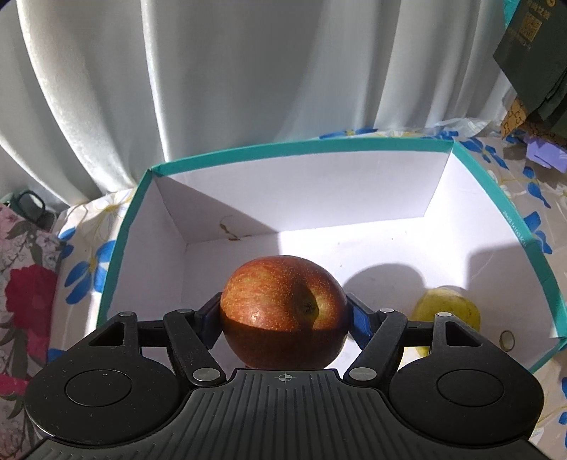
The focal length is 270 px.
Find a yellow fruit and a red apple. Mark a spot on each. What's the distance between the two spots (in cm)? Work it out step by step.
Yellow fruit: pixel (439, 299), depth ≈ 17.9 cm
Red apple: pixel (284, 310), depth ≈ 10.4 cm
Difference across the image ≈ 12.5 cm
Depth difference = 17.9 - 10.4 = 7.5 cm
Distance = √(difference across the image² + depth difference²) = √(12.5² + 7.5²) = 14.6 cm
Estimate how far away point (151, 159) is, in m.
0.334
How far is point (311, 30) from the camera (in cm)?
27.1
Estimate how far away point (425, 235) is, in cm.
27.2
